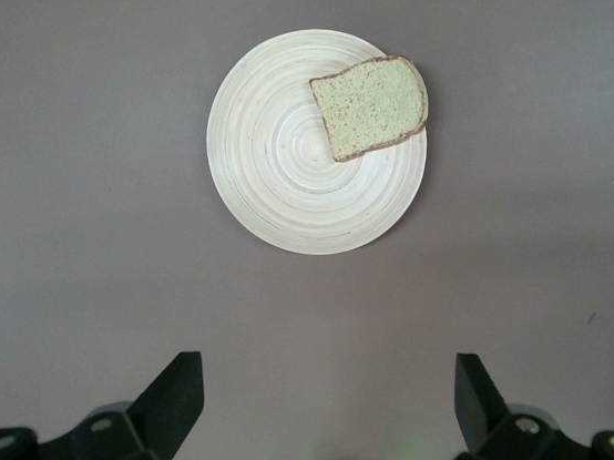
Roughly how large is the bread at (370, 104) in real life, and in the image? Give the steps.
Real span ≈ 14.3 cm
Opposite edges: (323, 121), (425, 86)
Apparent span = √((425 − 323)² + (121 − 86)²) = 108 px
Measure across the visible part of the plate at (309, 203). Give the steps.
Real span ≈ 30.1 cm
Opposite edges: (259, 44), (365, 242)
Apparent span = √((365 − 259)² + (242 − 44)²) = 225 px
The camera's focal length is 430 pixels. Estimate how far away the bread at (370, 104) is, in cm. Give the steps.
Distance = focal length × real span ÷ apparent span = 430 × 14.3 ÷ 108 = 56.9 cm
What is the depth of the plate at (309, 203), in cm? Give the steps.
Distance = focal length × real span ÷ apparent span = 430 × 30.1 ÷ 225 = 57.5 cm
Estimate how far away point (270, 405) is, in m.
0.690
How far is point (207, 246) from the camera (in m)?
0.656
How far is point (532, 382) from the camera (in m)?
0.656
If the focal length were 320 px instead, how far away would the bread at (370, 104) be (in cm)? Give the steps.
Distance = focal length × real span ÷ apparent span = 320 × 14.3 ÷ 108 = 42.4 cm
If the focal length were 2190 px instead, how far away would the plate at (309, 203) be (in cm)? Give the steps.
Distance = focal length × real span ÷ apparent span = 2190 × 30.1 ÷ 225 = 293.0 cm
